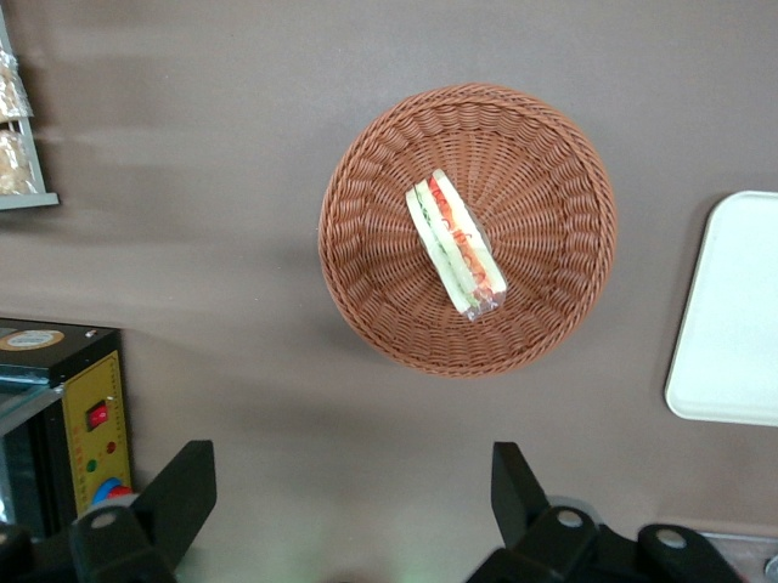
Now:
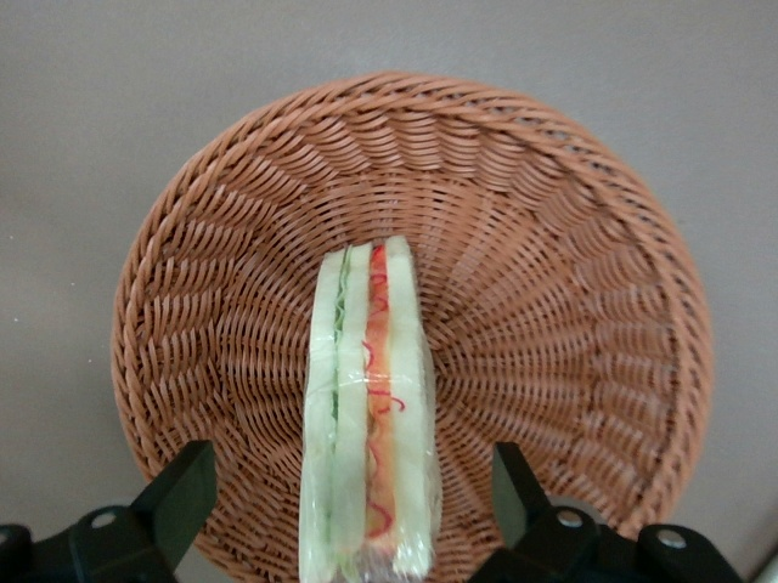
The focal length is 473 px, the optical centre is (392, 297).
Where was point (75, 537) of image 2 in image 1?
on the gripper
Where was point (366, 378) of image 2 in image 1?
[450, 232]
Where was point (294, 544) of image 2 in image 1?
[445, 348]
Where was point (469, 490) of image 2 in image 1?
[522, 287]
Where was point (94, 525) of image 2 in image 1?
on the gripper
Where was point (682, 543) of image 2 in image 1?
on the gripper
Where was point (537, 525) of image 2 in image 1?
on the gripper
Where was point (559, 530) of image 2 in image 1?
on the gripper
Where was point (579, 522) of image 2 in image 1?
on the gripper
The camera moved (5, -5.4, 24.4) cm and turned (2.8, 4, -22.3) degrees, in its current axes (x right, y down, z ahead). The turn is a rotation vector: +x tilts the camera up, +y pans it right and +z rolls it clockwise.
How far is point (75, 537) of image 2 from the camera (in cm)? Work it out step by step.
Same point in image 1: it moves with the camera, so can't triangulate
Depth by eye ≈ 9.9 cm
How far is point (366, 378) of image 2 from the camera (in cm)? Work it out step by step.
Same point in image 1: (450, 232)
Lens distortion: small
Without the rotation = (450, 232) rotated by (-2.8, -4, 22.3) degrees = (433, 275)
Shift in y = 275 − 378 = -103 px
Pixels from centre = 275 − 297 = -22 px
Depth = (focal length × move down − pixels from centre × move ahead) / shift = (473 × (-5.4) − (-22) × 24.4) / (-103) = (-2554.2 − (-536.8)) / (-103) = -2017.4 / (-103) = 19.6 cm
